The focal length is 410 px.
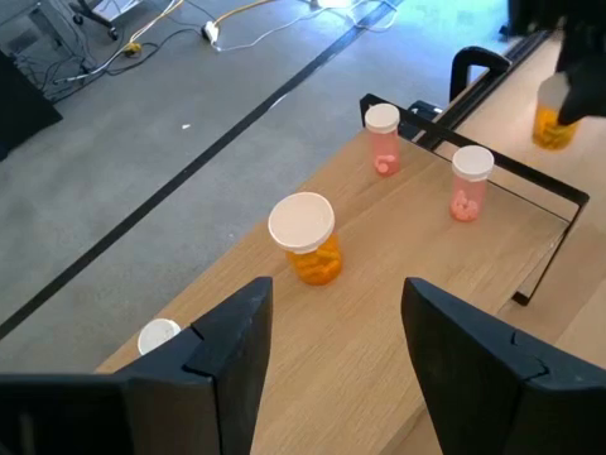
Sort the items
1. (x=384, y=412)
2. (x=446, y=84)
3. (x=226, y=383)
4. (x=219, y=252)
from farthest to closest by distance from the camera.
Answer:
1. (x=446, y=84)
2. (x=219, y=252)
3. (x=384, y=412)
4. (x=226, y=383)

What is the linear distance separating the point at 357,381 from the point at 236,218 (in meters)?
1.30

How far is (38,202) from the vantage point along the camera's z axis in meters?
1.85

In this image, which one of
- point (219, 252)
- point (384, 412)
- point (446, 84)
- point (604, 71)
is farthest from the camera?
point (446, 84)

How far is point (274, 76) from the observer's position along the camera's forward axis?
196.7 cm

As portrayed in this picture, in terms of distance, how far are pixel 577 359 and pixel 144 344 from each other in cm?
25.6

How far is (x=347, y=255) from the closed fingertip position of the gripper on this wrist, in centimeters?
23.3

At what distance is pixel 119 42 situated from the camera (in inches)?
91.60

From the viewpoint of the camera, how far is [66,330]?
142.4 centimetres

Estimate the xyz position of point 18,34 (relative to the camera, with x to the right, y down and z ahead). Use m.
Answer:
(-1.379, -0.932, 1.952)

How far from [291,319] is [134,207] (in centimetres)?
154.0

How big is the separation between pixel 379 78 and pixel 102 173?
1318 millimetres

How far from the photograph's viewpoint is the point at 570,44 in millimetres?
325

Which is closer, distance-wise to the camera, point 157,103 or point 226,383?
point 226,383

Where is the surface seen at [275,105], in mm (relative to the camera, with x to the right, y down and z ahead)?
(-123, -549, 1849)

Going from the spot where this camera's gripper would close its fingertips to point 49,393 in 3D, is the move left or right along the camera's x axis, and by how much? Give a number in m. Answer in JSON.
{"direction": "left", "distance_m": 0.031}

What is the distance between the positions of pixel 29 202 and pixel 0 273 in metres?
0.37

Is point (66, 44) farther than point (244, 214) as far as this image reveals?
Yes

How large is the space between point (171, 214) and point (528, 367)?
5.448 feet

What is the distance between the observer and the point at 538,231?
30.8cm

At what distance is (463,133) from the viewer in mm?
568

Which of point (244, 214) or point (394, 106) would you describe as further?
point (244, 214)

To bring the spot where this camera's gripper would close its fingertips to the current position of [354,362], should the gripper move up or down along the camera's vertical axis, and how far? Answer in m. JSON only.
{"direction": "down", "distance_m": 0.076}

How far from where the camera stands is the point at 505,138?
550mm

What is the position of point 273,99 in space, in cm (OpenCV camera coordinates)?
(-13.7, -58.9, 188.7)

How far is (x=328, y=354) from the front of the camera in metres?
0.30

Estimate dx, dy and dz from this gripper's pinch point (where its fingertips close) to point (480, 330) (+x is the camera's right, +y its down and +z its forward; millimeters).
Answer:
(24, -1, -33)
